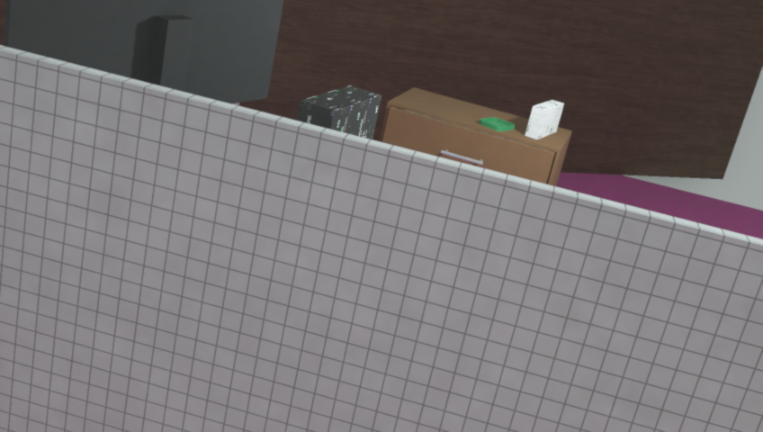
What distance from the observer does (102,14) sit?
127.9 centimetres

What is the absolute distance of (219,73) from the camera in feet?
5.041

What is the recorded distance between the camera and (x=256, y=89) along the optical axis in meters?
1.638

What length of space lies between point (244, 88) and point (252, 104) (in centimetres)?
304.6

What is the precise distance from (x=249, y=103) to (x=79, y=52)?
3.353 m

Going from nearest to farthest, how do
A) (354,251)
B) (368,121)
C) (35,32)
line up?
(354,251) < (35,32) < (368,121)

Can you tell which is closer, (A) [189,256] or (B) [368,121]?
(A) [189,256]

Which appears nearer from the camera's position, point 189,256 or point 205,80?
point 189,256

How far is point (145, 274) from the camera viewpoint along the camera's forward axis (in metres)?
1.031

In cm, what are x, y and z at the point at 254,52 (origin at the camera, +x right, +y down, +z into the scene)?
(-21.7, -27.9, 159.4)

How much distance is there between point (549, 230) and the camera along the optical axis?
36.57 inches

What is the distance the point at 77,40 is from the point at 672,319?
0.843 metres

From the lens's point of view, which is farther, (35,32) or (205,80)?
(205,80)

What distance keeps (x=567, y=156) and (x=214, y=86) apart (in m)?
4.377

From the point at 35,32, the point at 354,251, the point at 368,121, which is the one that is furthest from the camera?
the point at 368,121

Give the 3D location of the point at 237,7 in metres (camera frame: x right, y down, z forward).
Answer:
(-0.234, -0.338, 1.515)

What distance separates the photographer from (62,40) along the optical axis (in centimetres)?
123.7

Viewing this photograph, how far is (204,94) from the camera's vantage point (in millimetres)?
1523

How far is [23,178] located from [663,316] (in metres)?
0.694

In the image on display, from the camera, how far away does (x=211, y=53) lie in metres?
1.502

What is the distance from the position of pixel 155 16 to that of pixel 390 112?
1.412 meters

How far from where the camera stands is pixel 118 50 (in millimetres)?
1328

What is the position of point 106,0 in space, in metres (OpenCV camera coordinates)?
(-0.376, -0.294, 1.277)
